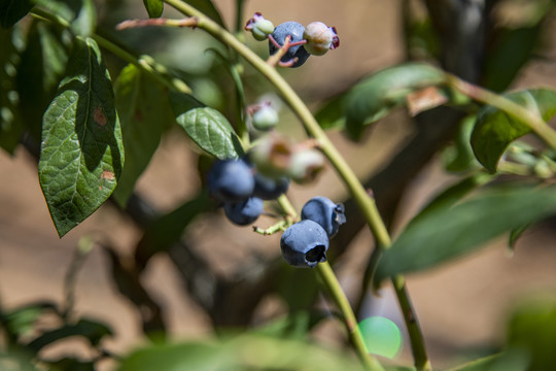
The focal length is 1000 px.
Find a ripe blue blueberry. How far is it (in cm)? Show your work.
Position in the image: (305, 244)
Edge pixels: (282, 253), (327, 236)
Apparent span = sqrt((327 - 282)^2 + (253 - 236)^2) = 48 px
Actual span ≈ 1.3 cm
Distance from the camera = focal length * actual span / apparent span = 1000 * 1.3 / 48 = 27.1 cm
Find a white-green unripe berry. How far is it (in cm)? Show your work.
Position in the image: (319, 38)
Edge pixels: (303, 34), (339, 43)
Apparent span = sqrt((339 - 303)^2 + (43 - 34)^2) = 37 px
Actual span ≈ 1.1 cm
Distance from the camera = focal length * actual span / apparent span = 1000 * 1.1 / 37 = 29.7 cm
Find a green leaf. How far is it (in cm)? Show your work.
Position in the image: (80, 140)
Edge pixels: (70, 229), (91, 39)
Apparent span = sqrt((91 - 70)^2 + (229 - 39)^2) = 191 px
Actual span ≈ 5.3 cm
Distance from the camera = focal length * actual span / apparent span = 1000 * 5.3 / 191 = 27.7 cm
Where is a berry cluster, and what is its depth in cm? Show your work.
Position in the image: (293, 38)
Edge pixels: (245, 29), (338, 45)
Apparent span = sqrt((338 - 245)^2 + (45 - 29)^2) = 94 px
Actual span ≈ 2.7 cm
Distance from the camera = focal length * actual span / apparent span = 1000 * 2.7 / 94 = 28.7 cm
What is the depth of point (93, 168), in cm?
27.9
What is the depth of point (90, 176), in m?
0.278
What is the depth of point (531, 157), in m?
0.367
